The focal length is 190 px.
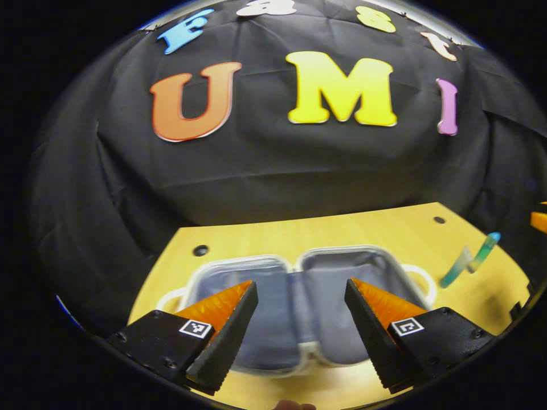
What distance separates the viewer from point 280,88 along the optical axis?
399 mm

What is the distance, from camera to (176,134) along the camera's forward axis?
1.502 feet

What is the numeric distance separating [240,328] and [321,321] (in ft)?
0.75

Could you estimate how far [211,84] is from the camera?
1.287 feet

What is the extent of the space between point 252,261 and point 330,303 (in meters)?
0.18

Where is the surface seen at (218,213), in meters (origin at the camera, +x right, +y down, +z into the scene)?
(-0.182, 0.032, 0.577)

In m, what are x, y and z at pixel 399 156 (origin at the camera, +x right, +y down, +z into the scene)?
(0.402, -0.187, 0.466)

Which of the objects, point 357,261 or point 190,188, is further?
point 190,188

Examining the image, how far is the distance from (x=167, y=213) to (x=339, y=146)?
0.63 m

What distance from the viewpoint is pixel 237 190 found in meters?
0.54

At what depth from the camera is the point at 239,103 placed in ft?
1.39

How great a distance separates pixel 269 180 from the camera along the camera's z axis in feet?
1.72

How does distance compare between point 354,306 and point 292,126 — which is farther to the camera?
point 292,126

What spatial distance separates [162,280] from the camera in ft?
1.17

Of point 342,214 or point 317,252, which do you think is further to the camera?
point 342,214

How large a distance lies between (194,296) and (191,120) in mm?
505

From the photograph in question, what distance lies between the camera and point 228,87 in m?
0.40
